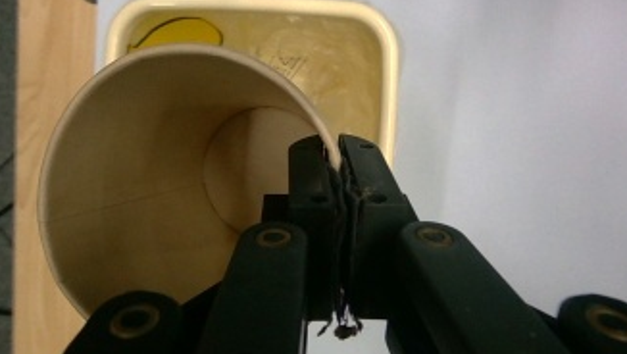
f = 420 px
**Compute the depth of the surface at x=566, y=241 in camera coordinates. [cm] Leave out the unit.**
35.6

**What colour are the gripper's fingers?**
Black

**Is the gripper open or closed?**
Closed, pinching a rim

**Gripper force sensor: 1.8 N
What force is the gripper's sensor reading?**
1.8 N

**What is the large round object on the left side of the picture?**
A paper cup

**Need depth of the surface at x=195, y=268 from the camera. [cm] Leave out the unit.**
15.0

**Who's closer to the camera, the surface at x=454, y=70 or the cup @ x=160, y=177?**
cup @ x=160, y=177

